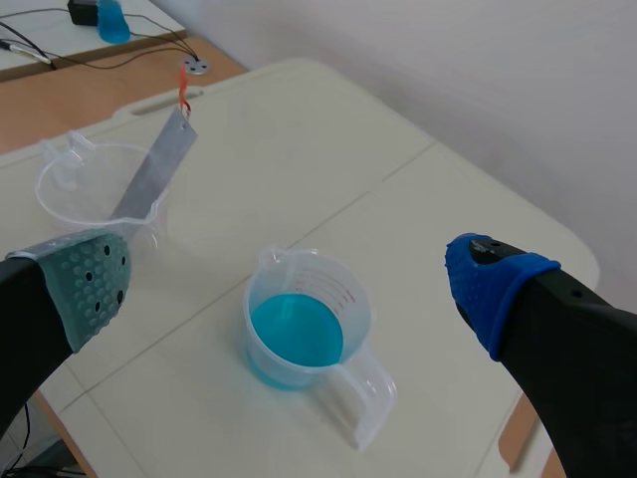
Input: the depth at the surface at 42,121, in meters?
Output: 0.720 meters
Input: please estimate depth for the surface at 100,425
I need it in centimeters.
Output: 27.1 centimeters
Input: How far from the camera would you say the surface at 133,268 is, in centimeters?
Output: 34.9 centimeters
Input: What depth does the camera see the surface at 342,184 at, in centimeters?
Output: 47.2 centimeters
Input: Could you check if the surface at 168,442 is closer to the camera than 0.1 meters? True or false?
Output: False
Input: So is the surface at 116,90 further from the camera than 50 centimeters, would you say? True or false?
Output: True
